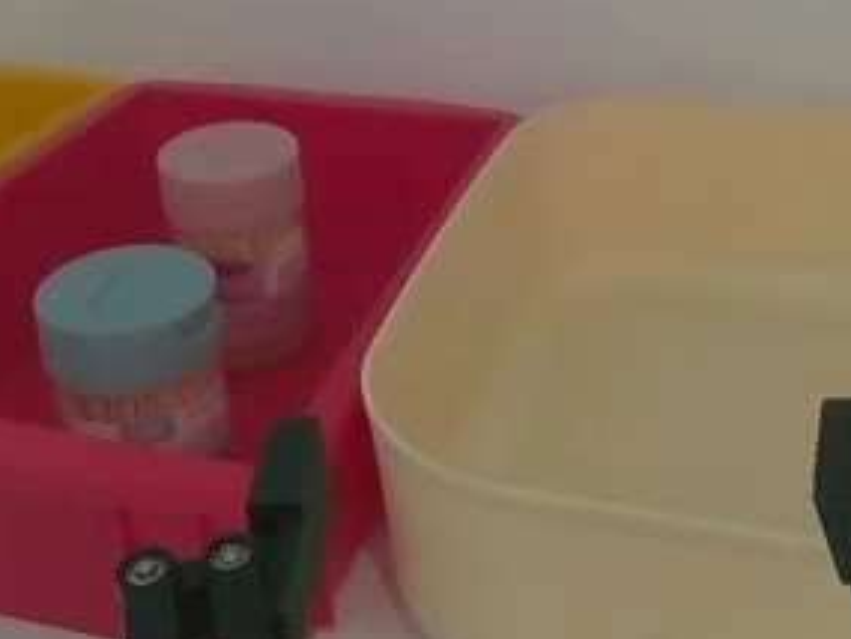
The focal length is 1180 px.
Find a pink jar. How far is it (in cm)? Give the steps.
Pixel: (228, 177)
Edge pixels: (222, 123), (257, 365)
Span in pixels = sqrt((257 - 222)^2 + (365 - 123)^2) = 245 px
Real span ≈ 8.9 cm
Distance from the camera = focal length * real span / span in pixels = 1180 * 8.9 / 245 = 42.9 cm
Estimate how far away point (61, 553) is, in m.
0.309
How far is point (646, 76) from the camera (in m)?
0.529
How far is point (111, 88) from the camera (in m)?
0.509
